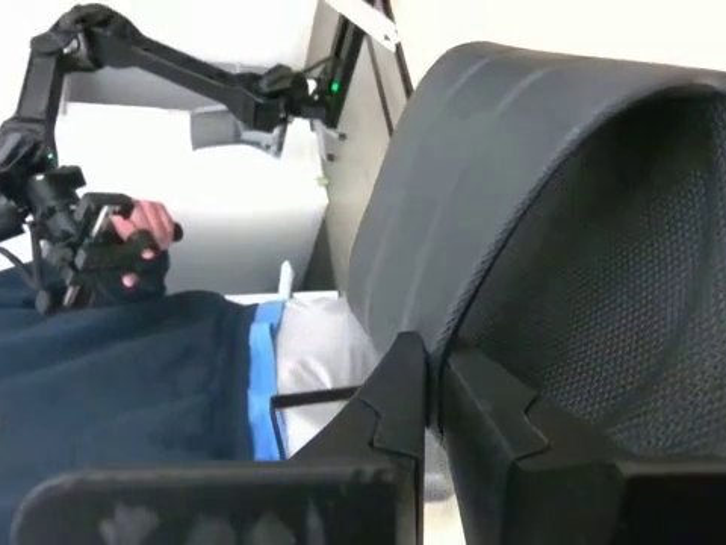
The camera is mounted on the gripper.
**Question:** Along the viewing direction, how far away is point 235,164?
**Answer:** Roughly 3.732 meters

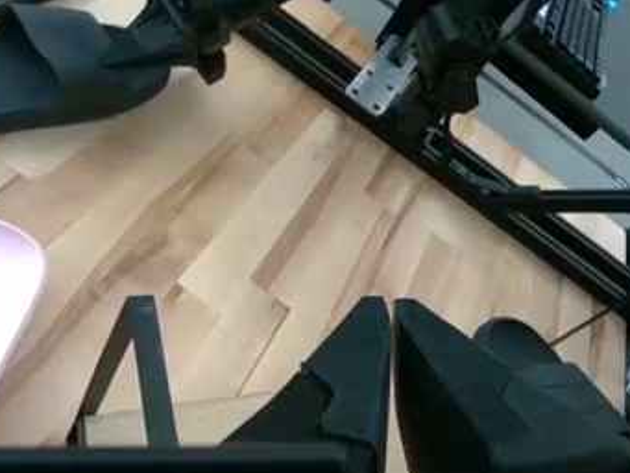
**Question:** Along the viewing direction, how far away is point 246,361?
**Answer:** Roughly 0.467 meters

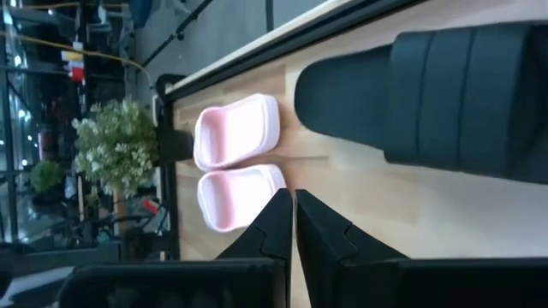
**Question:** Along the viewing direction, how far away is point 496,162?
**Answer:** Roughly 0.154 meters

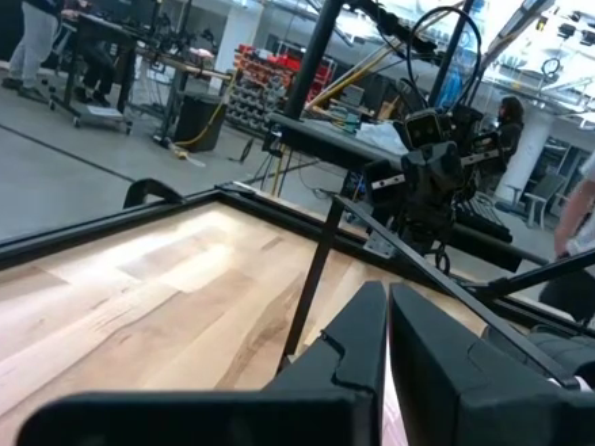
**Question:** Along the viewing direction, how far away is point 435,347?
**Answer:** Roughly 0.068 meters

